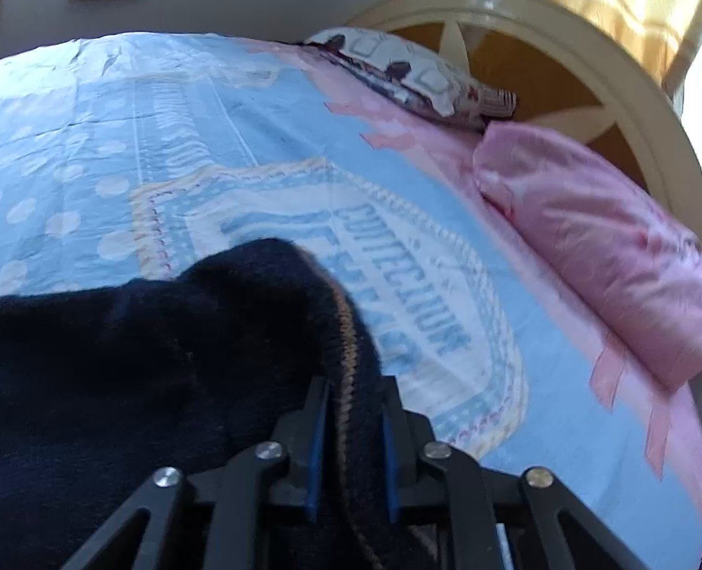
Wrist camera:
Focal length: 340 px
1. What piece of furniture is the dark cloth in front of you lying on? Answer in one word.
Bed
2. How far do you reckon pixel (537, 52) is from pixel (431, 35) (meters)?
0.41 meters.
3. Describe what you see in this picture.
Two black gripper jaws are at the edge of a dark fabric item on a bed with a blue and pink printed sheet, with pillows and a curved headboard behind.
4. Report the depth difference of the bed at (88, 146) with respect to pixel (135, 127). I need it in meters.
-0.05 meters.
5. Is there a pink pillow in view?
Yes, there is a pink pillow on the right side.
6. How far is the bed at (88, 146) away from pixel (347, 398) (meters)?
0.36 meters.
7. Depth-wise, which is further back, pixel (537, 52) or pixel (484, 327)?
Pixel (537, 52).
